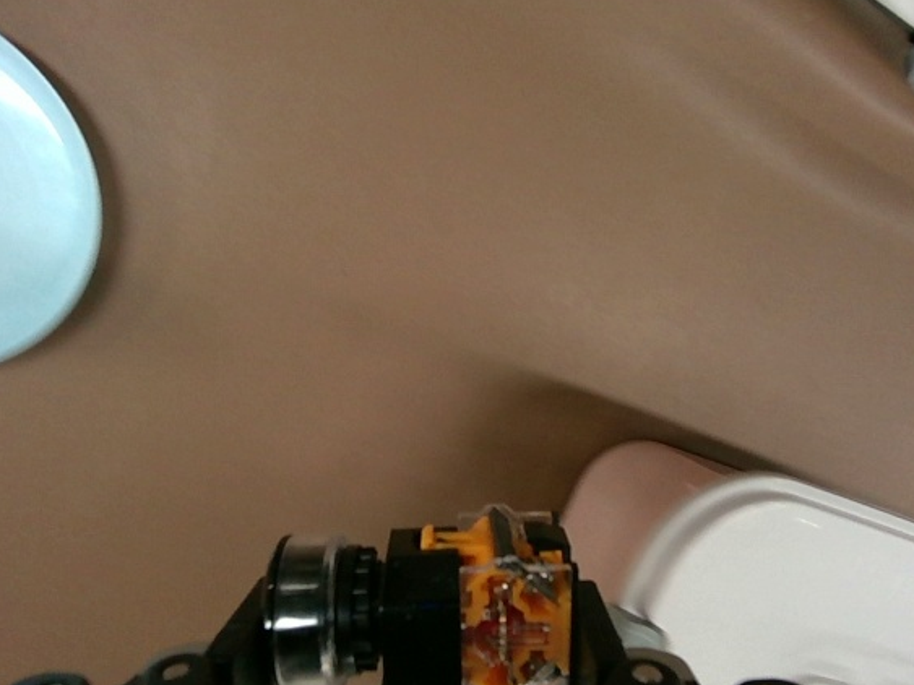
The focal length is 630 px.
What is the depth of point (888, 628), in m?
0.34
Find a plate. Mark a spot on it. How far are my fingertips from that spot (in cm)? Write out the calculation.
Where the fingertips would meet: pixel (426, 626), depth ≈ 16.4 cm
Plate: pixel (18, 174), depth ≈ 32.8 cm
Ahead = object depth − fingertip depth = 32.8 − 16.4 = 16.4 cm
Right of the fingertips ≈ -22.5 cm
Down from the fingertips ≈ -17.5 cm
Total distance = √(ahead² + right² + down²) = √(16.4² + (-22.5)² + (-17.5)²) = 32.9 cm
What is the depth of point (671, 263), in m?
0.42
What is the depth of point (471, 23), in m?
0.36
